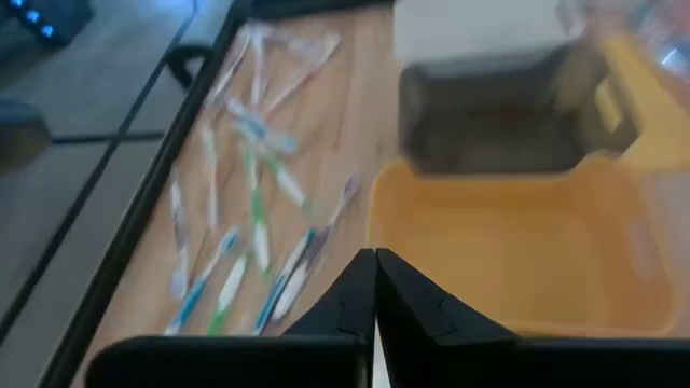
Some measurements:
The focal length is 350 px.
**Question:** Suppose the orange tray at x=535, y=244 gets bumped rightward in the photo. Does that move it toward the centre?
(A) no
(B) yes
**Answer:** (A) no

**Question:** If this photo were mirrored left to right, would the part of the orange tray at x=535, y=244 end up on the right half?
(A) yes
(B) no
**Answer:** (B) no

